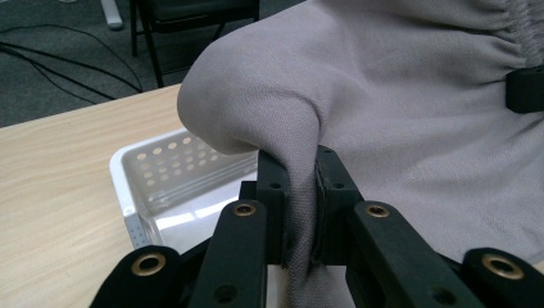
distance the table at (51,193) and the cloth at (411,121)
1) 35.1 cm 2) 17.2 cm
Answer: 1) 35.1 cm
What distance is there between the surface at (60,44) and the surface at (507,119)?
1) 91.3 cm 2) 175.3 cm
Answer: 2) 175.3 cm
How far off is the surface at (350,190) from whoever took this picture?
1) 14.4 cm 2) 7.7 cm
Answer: 2) 7.7 cm
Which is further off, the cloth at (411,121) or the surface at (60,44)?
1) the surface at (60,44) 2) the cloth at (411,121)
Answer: 1) the surface at (60,44)
